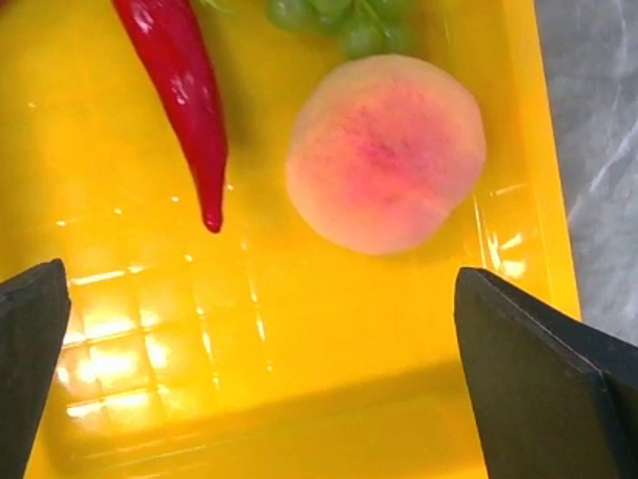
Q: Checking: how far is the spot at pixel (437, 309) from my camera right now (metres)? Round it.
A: Approximately 0.32 m.
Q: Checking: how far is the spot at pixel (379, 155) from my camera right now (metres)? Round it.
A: Approximately 0.23 m.
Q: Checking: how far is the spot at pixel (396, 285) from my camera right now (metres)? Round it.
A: Approximately 0.32 m.
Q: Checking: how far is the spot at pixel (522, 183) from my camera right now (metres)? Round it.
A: Approximately 0.26 m.
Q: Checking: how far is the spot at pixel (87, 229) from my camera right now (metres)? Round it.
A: Approximately 0.30 m.
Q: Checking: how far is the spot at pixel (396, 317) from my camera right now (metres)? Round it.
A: Approximately 0.32 m.
